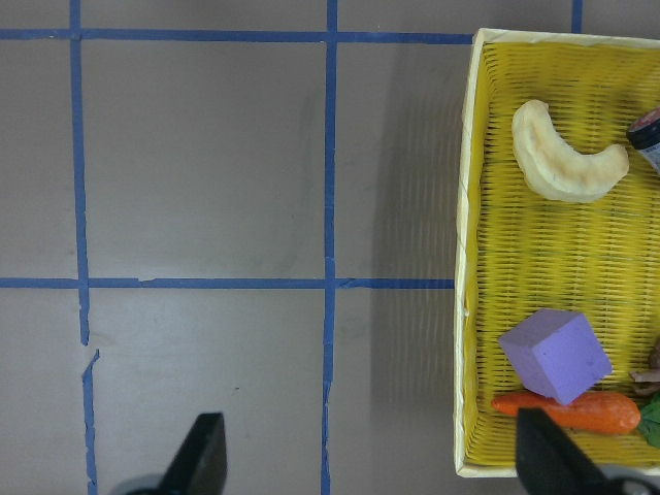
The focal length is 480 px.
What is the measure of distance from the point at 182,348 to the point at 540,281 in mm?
365

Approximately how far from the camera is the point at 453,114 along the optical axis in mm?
466

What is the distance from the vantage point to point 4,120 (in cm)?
45.7

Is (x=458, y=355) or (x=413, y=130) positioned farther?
(x=413, y=130)

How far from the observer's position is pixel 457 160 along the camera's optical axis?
47.1 cm

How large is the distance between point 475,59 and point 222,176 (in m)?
0.252

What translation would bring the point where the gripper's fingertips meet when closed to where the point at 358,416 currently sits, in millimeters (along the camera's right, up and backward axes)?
(15, -115, -333)

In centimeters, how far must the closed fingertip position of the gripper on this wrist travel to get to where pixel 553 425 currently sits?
5.7

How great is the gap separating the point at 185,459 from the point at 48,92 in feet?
1.497

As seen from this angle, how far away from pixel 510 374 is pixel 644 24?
0.366m

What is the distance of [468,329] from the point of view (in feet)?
1.432

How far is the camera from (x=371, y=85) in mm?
461

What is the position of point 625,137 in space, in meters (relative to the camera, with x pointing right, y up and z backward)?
(0.285, 0.107, -0.465)

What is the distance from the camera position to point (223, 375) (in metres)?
0.487

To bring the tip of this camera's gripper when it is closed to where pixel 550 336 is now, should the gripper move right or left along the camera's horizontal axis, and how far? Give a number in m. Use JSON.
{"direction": "right", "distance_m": 0.176}

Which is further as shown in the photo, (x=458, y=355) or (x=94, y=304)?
(x=94, y=304)

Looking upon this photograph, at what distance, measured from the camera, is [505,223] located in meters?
0.470

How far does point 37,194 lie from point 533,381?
504 millimetres

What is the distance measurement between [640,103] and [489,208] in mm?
178

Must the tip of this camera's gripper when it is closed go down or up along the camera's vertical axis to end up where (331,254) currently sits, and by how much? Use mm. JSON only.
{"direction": "up", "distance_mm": 51}

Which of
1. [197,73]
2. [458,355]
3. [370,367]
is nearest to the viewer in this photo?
[458,355]

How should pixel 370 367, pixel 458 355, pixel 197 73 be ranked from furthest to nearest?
pixel 370 367 → pixel 197 73 → pixel 458 355

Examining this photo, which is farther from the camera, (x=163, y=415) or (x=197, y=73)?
(x=163, y=415)

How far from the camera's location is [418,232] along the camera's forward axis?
0.476 meters

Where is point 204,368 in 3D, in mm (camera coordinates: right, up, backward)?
(-129, -123, -486)

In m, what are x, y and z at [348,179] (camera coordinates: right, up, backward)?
(0.016, 0.066, -0.469)

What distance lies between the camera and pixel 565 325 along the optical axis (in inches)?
16.41
